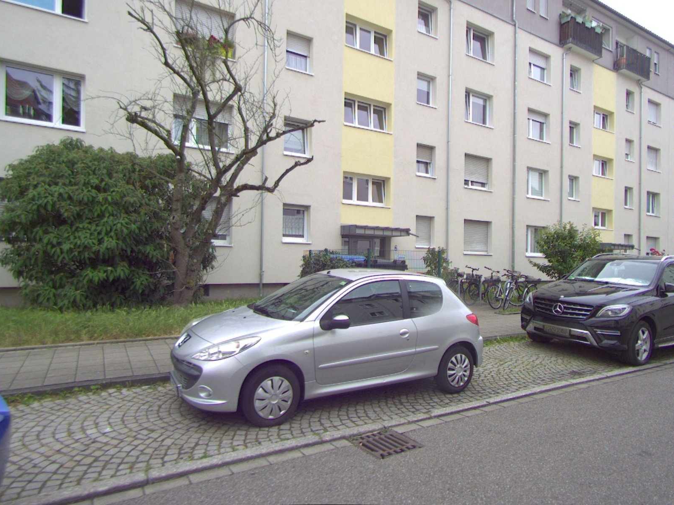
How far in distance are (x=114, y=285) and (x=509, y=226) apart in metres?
16.7

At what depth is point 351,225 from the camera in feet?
45.5

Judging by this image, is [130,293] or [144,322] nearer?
[144,322]

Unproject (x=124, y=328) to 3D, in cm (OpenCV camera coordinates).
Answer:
(-352, 121, 682)

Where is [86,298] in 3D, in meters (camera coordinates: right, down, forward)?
(-4.88, 0.86, 8.01)

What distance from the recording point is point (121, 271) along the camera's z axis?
27.2ft

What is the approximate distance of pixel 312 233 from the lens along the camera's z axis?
46.4ft

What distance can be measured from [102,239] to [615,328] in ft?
29.8

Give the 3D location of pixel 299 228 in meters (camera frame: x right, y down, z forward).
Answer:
(-1.29, -0.81, 14.30)

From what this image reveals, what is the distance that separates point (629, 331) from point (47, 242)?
10.3m

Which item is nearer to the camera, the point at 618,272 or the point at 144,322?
the point at 144,322

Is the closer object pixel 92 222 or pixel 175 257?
pixel 92 222

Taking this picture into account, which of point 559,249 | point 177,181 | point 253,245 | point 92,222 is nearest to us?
point 92,222

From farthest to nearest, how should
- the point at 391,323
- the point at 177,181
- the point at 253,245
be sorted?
the point at 253,245 → the point at 177,181 → the point at 391,323

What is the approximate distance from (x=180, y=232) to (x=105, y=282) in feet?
7.21

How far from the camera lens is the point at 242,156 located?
972 centimetres

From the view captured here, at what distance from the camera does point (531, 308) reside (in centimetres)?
745

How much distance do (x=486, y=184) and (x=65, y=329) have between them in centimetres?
1713

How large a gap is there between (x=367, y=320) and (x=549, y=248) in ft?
49.3

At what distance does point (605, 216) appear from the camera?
24229 mm

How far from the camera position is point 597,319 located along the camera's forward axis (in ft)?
22.3

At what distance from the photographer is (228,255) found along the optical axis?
12663 millimetres

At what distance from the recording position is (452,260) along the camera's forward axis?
17586mm
